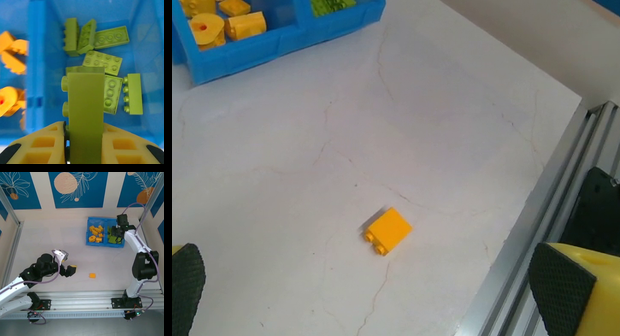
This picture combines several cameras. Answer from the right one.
Operator: I need to center on the brick at pixel (387, 232). Shift left or right?
Robot: right
Operator: Moving forward 30 centimeters along where it's aimed, does the hand stay short of the brick at pixel (387, 232)? (Y/N)
Robot: N
